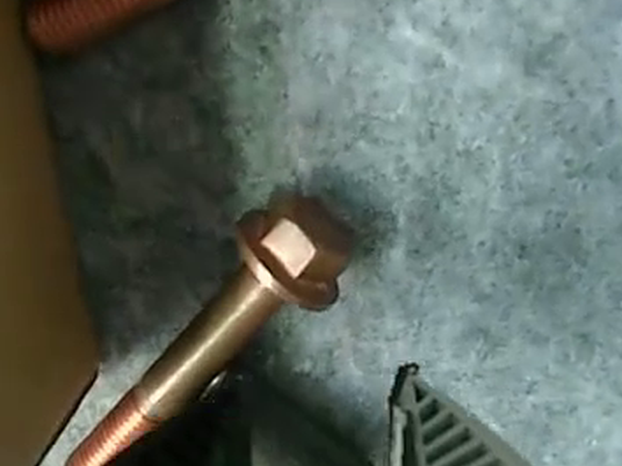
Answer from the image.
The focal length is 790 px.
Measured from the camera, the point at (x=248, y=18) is 12.9 centimeters away.
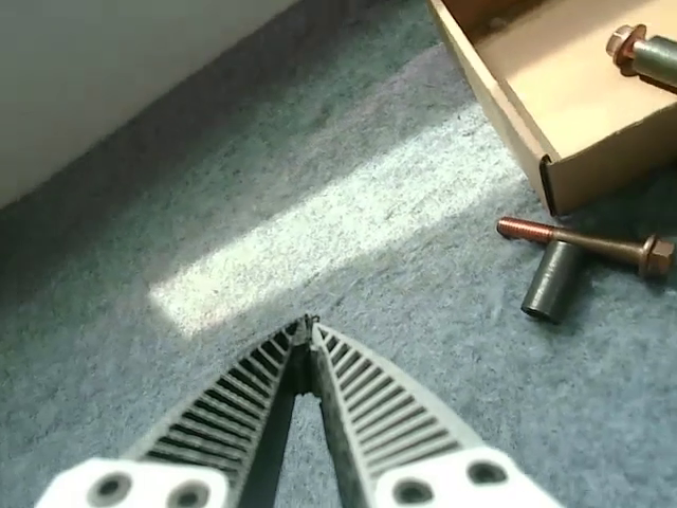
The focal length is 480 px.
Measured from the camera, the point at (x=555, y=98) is 25.9 centimeters away.
